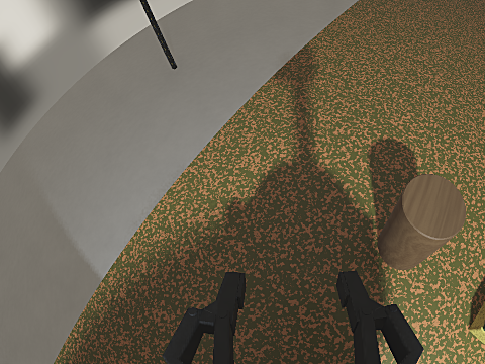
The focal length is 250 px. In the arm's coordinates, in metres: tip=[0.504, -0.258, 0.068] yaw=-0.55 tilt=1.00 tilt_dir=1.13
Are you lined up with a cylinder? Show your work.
Cylinder: pixel (421, 221)
Going straight down, the gripper lands at: (300, 294)
Error right in the picture ≈ 0.083 m
Error up in the picture ≈ 0.025 m
Picture right, in the arm's axes = (cos(yaw), sin(yaw)) = (cos(-0.55), sin(-0.55)) = (0.853, -0.523)
Picture up, in the arm's axes = (-sin(yaw), cos(yaw)) = (0.523, 0.853)
Move = error right × picture right + error up × picture up = 0.083 × (0.853, -0.523) + 0.025 × (0.523, 0.853) = (0.084, -0.022) m
New position = tip + move = (0.504, -0.258) + (0.084, -0.022) = (0.588, -0.280) m
Length of the move = √(0.084² + (-0.022)²) = 0.087 m
Lined up (within 0.02 m)? 0.087 ≥ 0.02, so no
